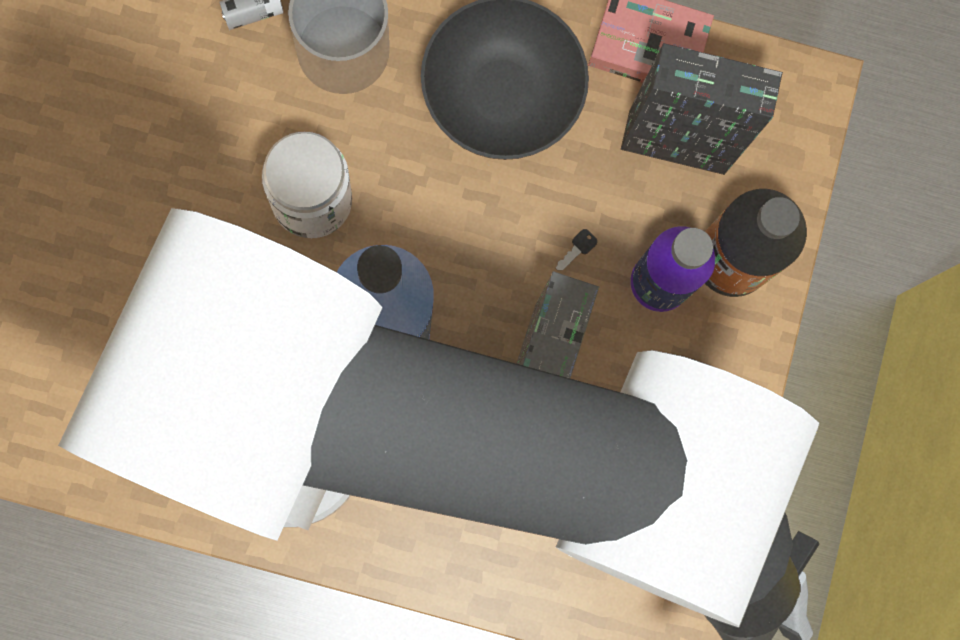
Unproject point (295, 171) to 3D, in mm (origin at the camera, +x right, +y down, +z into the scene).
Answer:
(-147, -119, 1233)

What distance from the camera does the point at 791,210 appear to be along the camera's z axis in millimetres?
1179

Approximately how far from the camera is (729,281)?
128.7cm

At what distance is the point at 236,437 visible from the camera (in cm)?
58.2

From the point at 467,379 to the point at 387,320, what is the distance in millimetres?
459

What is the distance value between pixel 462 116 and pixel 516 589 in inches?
16.15

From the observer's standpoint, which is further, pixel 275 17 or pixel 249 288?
pixel 275 17

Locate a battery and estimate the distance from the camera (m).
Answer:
(248, 11), 1.336 m

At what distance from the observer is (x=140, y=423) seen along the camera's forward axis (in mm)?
577

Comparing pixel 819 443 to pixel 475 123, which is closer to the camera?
pixel 475 123

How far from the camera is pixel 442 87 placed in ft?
4.409

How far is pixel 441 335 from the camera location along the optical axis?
4.353 feet

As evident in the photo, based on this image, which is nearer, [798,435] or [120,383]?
[120,383]

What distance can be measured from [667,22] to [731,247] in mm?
242

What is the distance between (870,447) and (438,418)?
1.625 meters

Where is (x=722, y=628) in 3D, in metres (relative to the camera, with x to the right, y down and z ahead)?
(0.131, 0.167, 0.833)

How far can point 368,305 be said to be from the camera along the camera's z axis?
2.022 feet

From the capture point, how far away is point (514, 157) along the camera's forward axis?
4.286 feet
